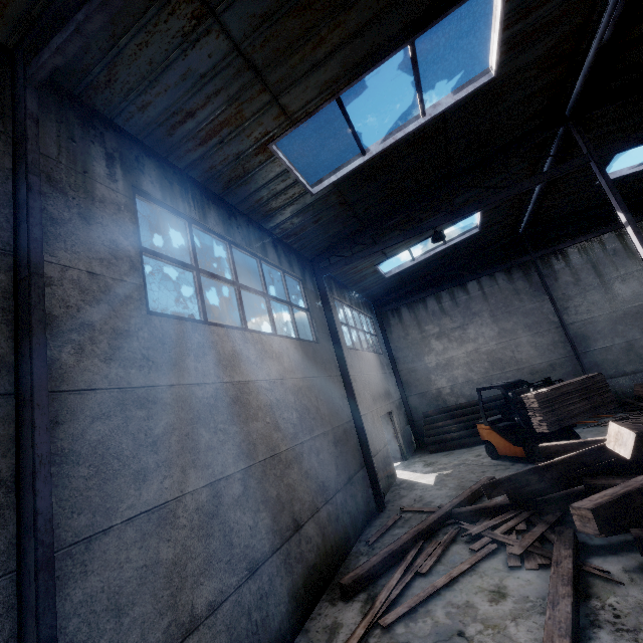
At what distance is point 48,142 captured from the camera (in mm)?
3799

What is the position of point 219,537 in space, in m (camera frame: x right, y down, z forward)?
(-1.31, 2.76, 4.12)

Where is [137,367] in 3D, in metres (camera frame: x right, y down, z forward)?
(-2.22, 0.55, 3.87)

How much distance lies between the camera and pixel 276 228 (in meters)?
8.73

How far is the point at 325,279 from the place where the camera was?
11.8 m

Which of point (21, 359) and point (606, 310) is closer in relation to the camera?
point (21, 359)

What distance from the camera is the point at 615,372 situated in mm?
13664

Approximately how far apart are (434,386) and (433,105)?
1289 cm

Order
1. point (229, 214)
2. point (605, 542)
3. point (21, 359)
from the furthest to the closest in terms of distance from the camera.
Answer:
point (229, 214) → point (605, 542) → point (21, 359)

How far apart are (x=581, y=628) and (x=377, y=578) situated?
3014 mm

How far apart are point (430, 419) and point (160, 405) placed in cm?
1333

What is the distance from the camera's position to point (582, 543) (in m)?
5.19

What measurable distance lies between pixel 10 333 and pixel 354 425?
27.1 feet

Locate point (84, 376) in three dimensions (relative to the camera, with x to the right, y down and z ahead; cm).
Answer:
(-243, 56, 330)

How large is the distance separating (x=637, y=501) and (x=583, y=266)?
1452 centimetres

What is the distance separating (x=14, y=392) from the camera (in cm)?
276

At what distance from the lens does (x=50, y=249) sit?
3414 mm

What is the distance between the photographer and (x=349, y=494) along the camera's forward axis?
779 cm

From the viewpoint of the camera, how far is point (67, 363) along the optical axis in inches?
126

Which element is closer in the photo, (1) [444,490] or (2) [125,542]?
(2) [125,542]

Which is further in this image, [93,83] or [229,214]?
[229,214]

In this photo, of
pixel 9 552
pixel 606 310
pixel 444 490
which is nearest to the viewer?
pixel 9 552

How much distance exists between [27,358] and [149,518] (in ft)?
6.61
